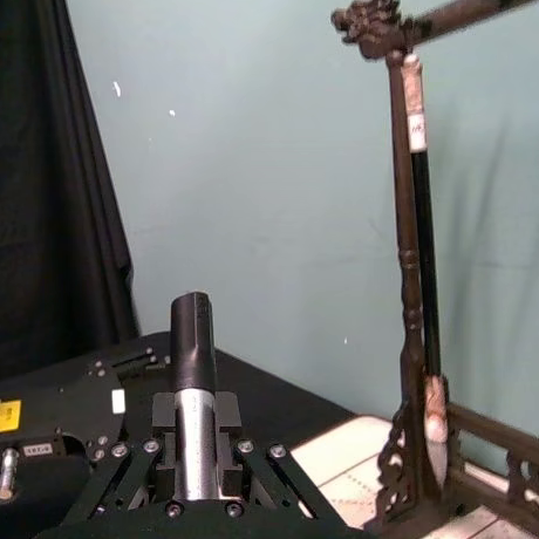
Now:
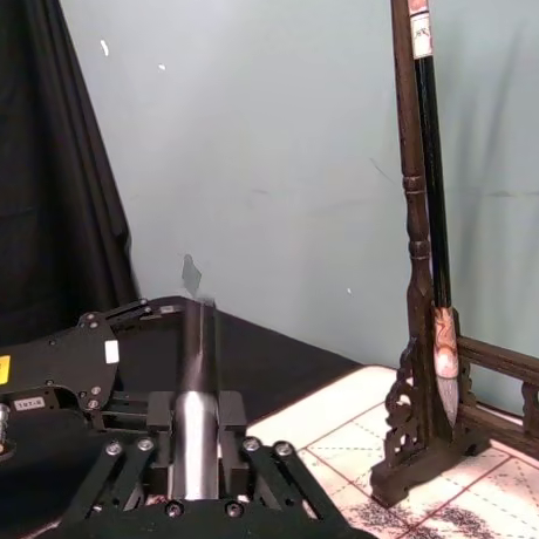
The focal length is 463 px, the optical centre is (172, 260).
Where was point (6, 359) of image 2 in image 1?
[17, 404]
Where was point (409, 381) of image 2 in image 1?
[401, 441]
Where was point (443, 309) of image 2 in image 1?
[433, 378]
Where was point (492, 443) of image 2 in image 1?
[480, 504]
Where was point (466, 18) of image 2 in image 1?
[460, 102]
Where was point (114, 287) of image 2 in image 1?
[114, 318]
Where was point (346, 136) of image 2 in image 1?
[346, 196]
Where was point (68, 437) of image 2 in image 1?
[67, 475]
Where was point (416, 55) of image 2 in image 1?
[412, 149]
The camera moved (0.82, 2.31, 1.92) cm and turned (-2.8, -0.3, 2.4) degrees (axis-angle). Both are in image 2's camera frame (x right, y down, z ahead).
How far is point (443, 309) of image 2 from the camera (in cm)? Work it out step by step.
Same point in image 1: (433, 378)
Lens distortion: small
With the camera's turn undone = (433, 378) rotated by (2.8, 0.3, -2.4) degrees = (438, 344)
Parallax in y = 344 - 309 = 35 px
Pixels from centre = 344 - 260 = 84 px
Depth = (focal length * move down - pixels from centre * move ahead) / parallax = (463 * 2.31 - 84 * 1.92) / 35 = (1069.53 - 161.28) / 35 = 908.25 / 35 = 25.9 cm
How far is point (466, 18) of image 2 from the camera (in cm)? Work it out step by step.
Same point in image 1: (460, 102)
Lens distortion: small
With the camera's turn undone = (460, 102) rotated by (2.8, 0.3, -2.4) degrees = (461, 63)
Parallax in y = 63 - 18 = 45 px
Pixels from centre = 63 - 260 = -197 px
Depth = (focal length * move down - pixels from centre * move ahead) / parallax = (463 * 2.31 - (-197) * 1.92) / 45 = (1069.53 - (-378.24)) / 45 = 1447.77 / 45 = 32.2 cm
